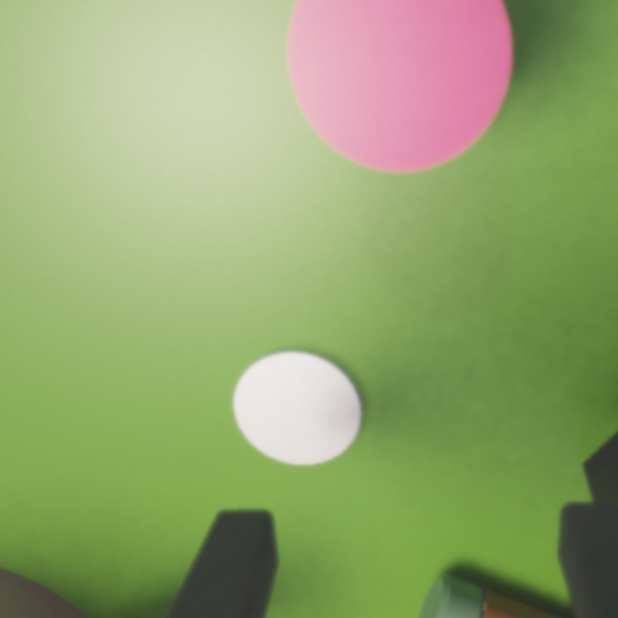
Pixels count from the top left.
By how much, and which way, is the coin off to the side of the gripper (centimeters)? 2.1 cm left
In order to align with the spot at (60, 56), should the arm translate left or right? left
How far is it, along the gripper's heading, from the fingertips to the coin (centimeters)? 3.2 cm
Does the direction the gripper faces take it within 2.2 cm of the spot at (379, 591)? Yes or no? no
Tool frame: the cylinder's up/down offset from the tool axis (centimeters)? 6.0 cm up
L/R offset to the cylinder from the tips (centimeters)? 0.2 cm left
